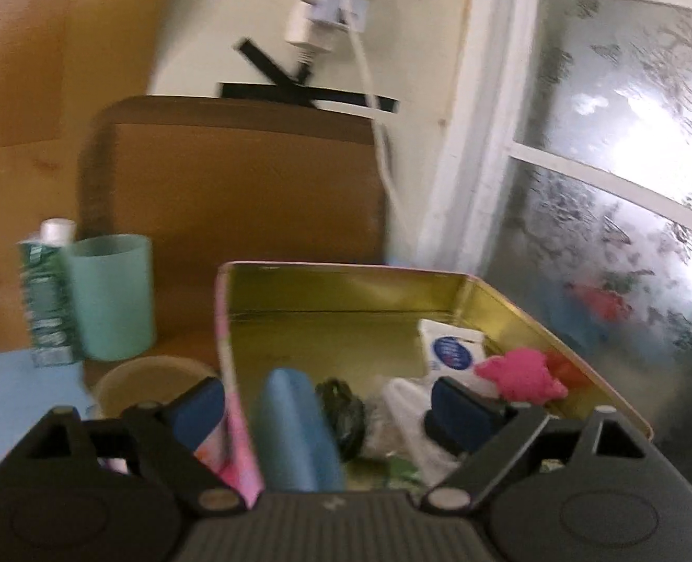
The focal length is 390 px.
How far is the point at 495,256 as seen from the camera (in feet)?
1.87

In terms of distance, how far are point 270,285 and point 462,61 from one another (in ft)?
1.42

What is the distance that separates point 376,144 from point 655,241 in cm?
36.9

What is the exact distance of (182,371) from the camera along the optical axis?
0.802 feet

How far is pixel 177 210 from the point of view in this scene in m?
0.37

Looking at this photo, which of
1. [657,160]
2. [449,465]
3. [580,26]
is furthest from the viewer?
[580,26]

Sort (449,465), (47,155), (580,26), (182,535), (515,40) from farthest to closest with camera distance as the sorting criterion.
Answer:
(515,40)
(580,26)
(47,155)
(449,465)
(182,535)

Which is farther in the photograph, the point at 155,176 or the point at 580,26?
the point at 580,26

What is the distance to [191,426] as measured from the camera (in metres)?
0.10

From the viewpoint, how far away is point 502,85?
500 millimetres

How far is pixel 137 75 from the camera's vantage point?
0.998 feet

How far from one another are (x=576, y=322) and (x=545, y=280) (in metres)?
0.07

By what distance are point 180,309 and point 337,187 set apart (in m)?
0.23

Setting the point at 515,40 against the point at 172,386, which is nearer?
the point at 172,386

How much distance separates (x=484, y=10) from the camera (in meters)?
0.45

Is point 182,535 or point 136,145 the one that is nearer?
point 182,535

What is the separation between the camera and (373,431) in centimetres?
25.9

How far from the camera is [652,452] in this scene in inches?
2.48

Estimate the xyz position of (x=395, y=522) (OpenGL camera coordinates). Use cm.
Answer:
(0.8, -3.8, -5.2)

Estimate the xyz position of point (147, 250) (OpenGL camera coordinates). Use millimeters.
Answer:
(-181, 29, -323)

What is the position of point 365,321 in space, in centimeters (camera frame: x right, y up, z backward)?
(2.2, -4.7, -45.0)

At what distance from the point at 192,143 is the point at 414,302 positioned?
31.3cm

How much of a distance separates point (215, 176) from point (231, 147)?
1.37 inches
